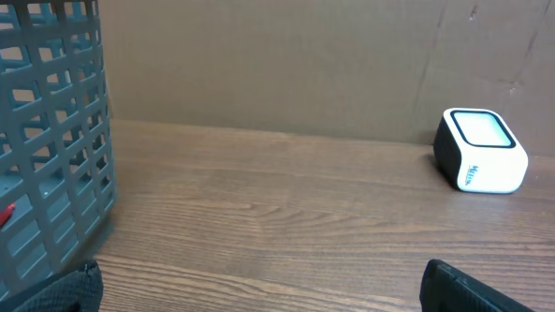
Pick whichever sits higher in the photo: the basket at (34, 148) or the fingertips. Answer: The basket at (34, 148) is higher in the photo.
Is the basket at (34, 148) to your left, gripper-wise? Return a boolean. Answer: True
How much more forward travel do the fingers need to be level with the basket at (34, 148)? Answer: That'd be 12.1cm.
